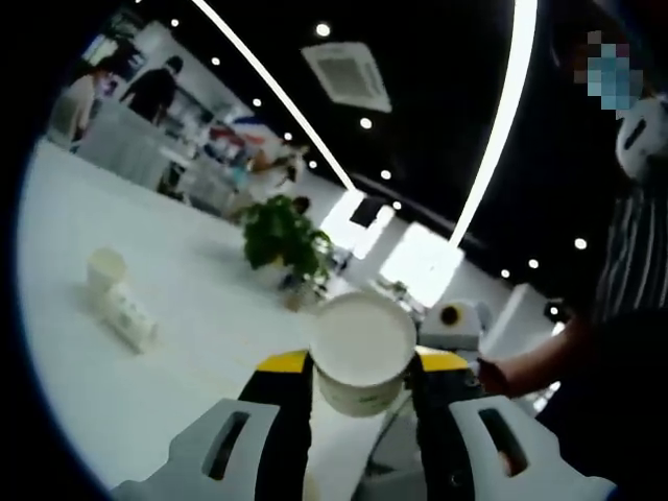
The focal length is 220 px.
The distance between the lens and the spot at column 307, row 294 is 2.4 feet.
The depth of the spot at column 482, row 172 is 7.1 feet.
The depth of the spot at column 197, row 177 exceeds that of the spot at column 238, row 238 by 3.1 feet.
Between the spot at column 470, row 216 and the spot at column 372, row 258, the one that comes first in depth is the spot at column 470, row 216.
